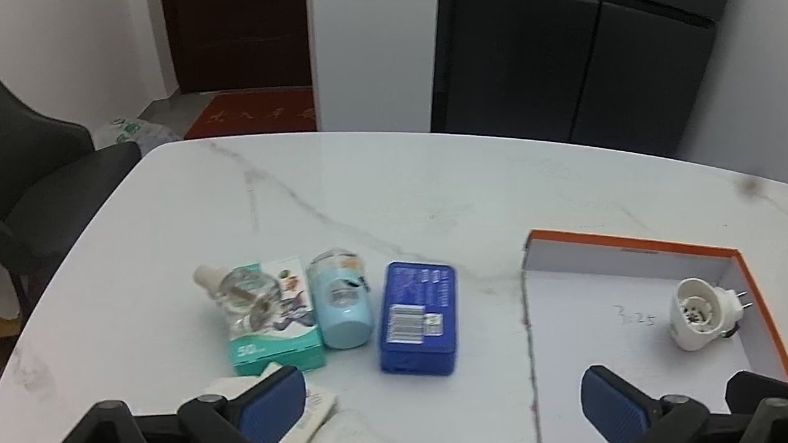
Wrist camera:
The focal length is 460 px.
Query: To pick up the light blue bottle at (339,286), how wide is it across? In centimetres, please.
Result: approx. 4.2 centimetres
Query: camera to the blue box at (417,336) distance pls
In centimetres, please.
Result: approx. 33.6 centimetres
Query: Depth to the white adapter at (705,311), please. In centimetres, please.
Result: approx. 35.0 centimetres
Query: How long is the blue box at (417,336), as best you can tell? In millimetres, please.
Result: approx. 91 millimetres
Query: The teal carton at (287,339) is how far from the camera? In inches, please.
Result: approx. 12.8 inches
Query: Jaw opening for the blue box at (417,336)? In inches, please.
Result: approx. 2.2 inches
